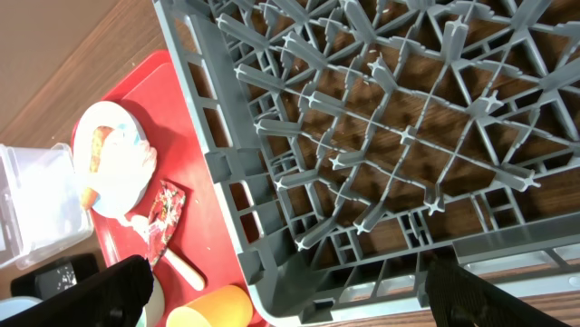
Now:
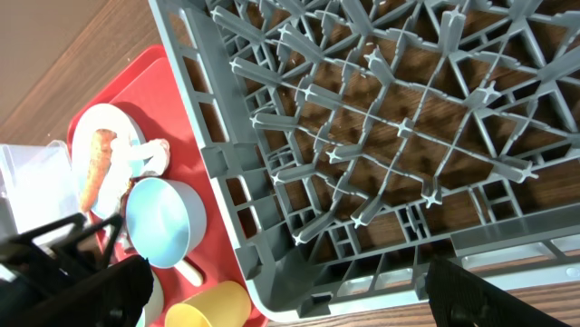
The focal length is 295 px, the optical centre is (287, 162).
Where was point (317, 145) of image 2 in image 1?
[320, 151]
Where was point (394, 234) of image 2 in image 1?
[396, 241]
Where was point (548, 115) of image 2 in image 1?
[550, 124]
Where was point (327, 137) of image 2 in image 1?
[330, 143]
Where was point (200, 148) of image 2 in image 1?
[204, 153]
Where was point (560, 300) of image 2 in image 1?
[562, 308]
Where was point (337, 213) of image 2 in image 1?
[339, 219]
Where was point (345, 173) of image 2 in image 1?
[348, 179]
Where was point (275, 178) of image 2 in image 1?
[279, 184]
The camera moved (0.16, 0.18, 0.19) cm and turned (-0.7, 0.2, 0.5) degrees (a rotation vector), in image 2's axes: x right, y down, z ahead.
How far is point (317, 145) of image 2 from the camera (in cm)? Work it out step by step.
In image 1: (320, 151)
Lens distortion: small
Without the rotation = (320, 151) rotated by (0.7, -0.2, -0.5) degrees = (319, 147)
Shift in x = 319 - 317 = 2 px, too small to triangulate
Depth ≈ 29.9 cm
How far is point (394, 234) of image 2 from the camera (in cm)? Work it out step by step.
In image 1: (396, 241)
Lens distortion: small
Without the rotation = (396, 241) rotated by (0.7, -0.2, -0.5) degrees = (395, 236)
Shift in y = 236 - 234 = 2 px, too small to triangulate
Depth ≈ 28.9 cm
